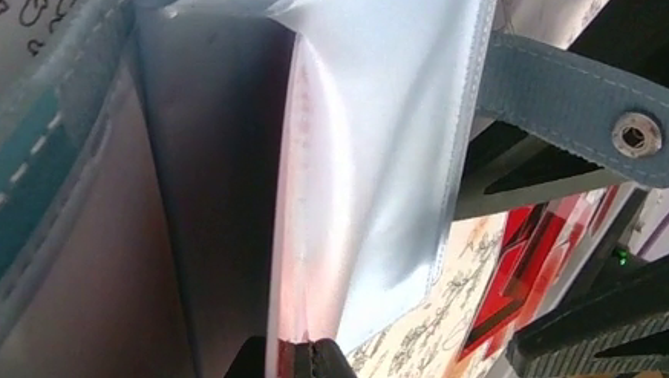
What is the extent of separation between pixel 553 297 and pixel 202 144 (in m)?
0.376

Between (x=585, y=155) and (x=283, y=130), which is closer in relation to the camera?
(x=283, y=130)

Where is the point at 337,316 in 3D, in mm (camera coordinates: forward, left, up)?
(133, 0, -25)

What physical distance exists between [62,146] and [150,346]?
4.1 cm

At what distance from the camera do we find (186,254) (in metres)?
0.097

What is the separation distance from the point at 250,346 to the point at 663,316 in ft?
0.280

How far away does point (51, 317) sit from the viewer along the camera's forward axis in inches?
3.08

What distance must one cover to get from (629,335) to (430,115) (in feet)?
0.194

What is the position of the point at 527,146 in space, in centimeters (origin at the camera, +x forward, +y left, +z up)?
(16.0, -4.5, 1.0)

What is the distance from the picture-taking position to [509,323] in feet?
1.121

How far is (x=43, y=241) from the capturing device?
0.236 ft

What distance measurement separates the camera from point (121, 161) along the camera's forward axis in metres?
0.078

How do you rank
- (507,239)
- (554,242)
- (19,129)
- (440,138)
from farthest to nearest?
(554,242) → (507,239) → (440,138) → (19,129)

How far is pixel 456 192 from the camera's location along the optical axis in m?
0.148

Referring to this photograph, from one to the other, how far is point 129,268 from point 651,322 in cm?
10.0

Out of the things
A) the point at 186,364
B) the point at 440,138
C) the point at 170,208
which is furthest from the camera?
the point at 440,138

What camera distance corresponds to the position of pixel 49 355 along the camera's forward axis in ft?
0.265

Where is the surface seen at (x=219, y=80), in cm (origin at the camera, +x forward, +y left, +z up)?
(8.6, 1.5, 1.4)

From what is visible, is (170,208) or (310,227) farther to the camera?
(310,227)

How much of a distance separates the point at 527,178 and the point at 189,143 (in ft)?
0.353

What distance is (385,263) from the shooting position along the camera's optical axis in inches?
5.53

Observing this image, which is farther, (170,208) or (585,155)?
(585,155)

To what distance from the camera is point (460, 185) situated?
0.525ft
